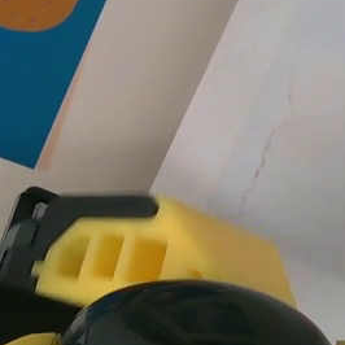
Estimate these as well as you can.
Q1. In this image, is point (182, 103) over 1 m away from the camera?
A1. No.

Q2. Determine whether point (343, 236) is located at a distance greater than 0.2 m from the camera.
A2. Yes.

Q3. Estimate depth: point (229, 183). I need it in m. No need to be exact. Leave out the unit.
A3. 0.48

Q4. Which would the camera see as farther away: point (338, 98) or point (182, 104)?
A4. point (182, 104)

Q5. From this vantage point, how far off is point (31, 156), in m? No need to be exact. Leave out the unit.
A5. 0.64

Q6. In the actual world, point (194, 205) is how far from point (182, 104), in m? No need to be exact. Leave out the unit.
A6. 0.21

